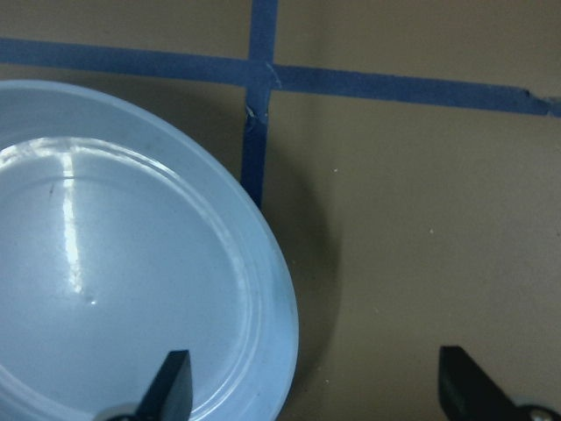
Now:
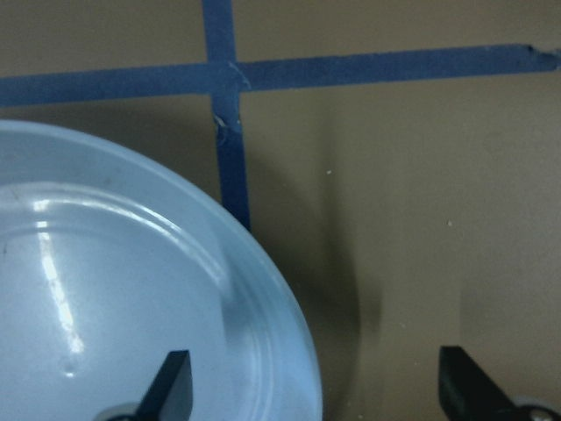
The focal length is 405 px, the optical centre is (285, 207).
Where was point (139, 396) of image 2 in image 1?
[144, 331]
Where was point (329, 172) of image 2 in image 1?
[335, 170]
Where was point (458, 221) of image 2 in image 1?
[438, 230]
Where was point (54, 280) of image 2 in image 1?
[89, 222]
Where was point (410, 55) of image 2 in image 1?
[422, 82]
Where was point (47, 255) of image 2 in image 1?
[87, 201]
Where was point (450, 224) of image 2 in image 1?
[431, 231]
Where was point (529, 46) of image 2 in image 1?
[527, 91]
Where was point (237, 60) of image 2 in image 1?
[274, 62]
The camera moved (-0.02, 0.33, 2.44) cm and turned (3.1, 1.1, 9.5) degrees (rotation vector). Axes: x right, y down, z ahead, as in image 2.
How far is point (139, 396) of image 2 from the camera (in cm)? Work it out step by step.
Same point in image 1: (144, 331)
Lens distortion: small
Without the rotation = (144, 331) rotated by (-3.1, -1.1, -9.5) degrees = (157, 379)
Disparity in x = 157 - 139 = 18 px
Pixels from centre = 157 - 285 = -128 px
Depth = (focal length * move right - pixels from centre * move ahead) / disparity = (405 * (-0.02) - (-128) * 2.44) / 18 = (-8.1 - (-312.32)) / 18 = 304.22 / 18 = 16.9 cm
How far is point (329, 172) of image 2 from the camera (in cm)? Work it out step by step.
Same point in image 1: (335, 170)
Lens distortion: small
Without the rotation = (335, 170) rotated by (-3.1, -1.1, -9.5) degrees = (322, 185)
Disparity in y = 185 - 172 = 13 px
Pixels from centre = 185 - 207 = -22 px
Depth = (focal length * move down - pixels from centre * move ahead) / disparity = (405 * 0.33 - (-22) * 2.44) / 13 = (133.65 - (-53.68)) / 13 = 187.33 / 13 = 14.4 cm
